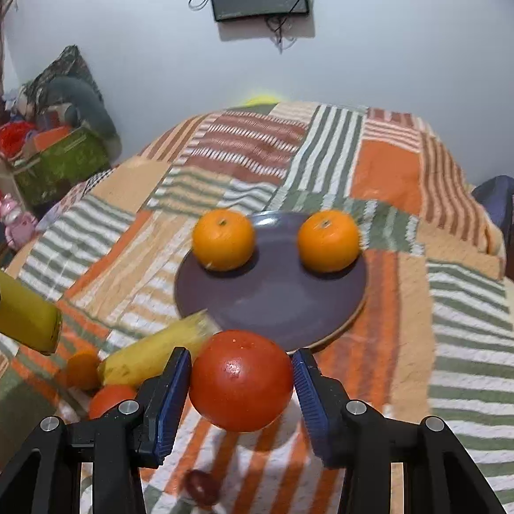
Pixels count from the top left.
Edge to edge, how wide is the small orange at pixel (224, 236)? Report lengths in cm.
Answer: about 6.4 cm
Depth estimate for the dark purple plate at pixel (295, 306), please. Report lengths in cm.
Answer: about 24.7 cm
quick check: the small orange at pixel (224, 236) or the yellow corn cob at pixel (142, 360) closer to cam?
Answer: the yellow corn cob
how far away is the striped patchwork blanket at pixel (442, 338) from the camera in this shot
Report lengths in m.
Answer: about 0.185 m
